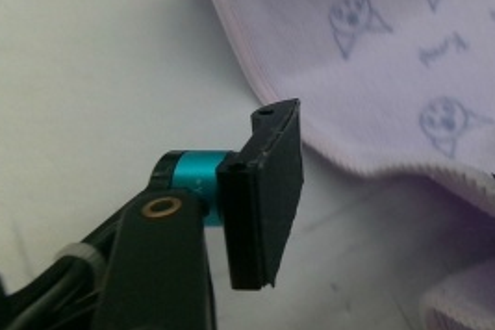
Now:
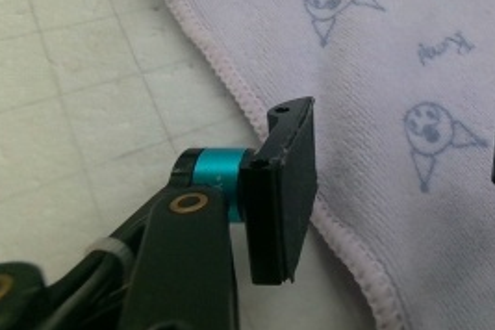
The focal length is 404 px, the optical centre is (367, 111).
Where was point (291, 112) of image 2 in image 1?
on the gripper
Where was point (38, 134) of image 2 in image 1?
out of view
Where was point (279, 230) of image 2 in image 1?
on the gripper
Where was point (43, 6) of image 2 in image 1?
out of view
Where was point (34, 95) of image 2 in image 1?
out of view
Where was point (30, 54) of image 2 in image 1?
out of view
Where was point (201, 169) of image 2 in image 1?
on the gripper
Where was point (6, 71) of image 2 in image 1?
out of view
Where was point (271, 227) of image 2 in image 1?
on the gripper
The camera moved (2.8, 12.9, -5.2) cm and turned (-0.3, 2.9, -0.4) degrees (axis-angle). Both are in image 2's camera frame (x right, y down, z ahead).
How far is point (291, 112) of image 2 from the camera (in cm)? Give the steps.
Same point in image 1: it moves with the camera, so can't triangulate
Estimated depth ≈ 8.6 cm
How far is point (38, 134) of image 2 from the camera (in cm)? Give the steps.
Same point in image 1: out of view, so can't triangulate
Estimated depth ≈ 9.9 cm
